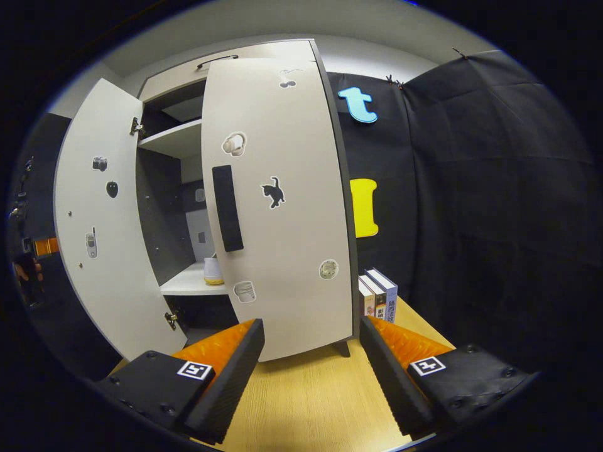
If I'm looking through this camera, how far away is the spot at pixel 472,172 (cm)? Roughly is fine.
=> I'd say 58 cm.
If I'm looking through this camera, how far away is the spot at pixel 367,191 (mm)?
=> 868 mm.
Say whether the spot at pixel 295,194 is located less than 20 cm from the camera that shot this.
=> no
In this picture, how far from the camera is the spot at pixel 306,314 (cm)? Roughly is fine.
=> The camera is 39 cm from the spot at pixel 306,314.
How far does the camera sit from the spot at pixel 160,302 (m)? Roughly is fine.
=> It's about 0.39 m away.
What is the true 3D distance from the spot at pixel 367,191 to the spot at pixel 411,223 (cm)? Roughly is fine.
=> Approximately 32 cm.
